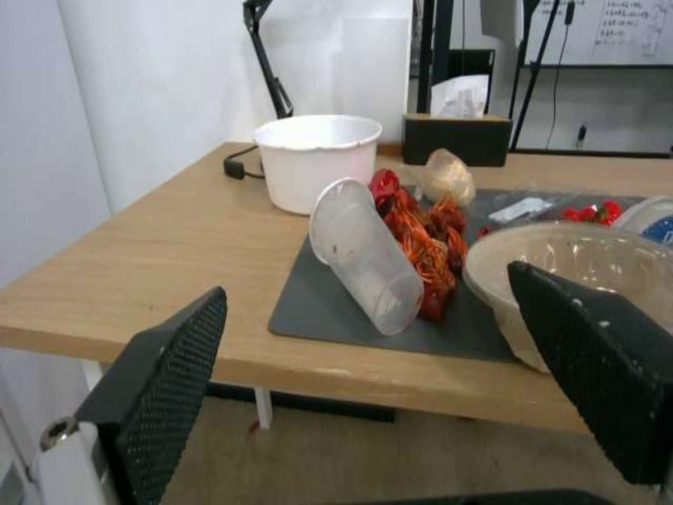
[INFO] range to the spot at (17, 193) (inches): 30
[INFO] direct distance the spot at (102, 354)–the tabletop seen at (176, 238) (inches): 8
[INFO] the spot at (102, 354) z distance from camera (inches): 13
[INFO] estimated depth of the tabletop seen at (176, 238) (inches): 20
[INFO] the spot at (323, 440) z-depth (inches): 45
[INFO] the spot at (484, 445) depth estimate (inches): 45
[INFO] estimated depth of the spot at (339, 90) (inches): 33
